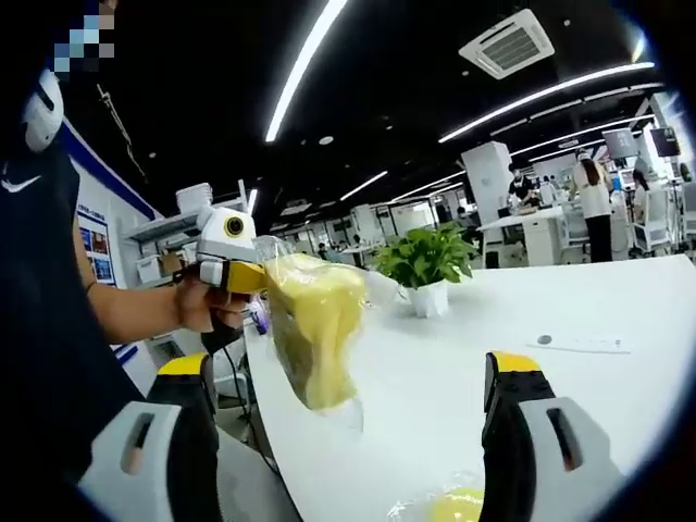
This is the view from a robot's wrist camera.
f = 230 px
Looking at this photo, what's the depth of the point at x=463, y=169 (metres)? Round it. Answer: Approx. 4.91 m.
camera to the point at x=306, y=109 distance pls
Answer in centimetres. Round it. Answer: Approx. 231 cm.
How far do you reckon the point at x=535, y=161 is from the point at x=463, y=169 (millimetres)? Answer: Approx. 2200 mm.
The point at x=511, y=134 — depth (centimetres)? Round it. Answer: Approx. 368 cm.
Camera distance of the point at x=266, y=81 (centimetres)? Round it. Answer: Approx. 162 cm.
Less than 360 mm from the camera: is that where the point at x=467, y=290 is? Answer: No.
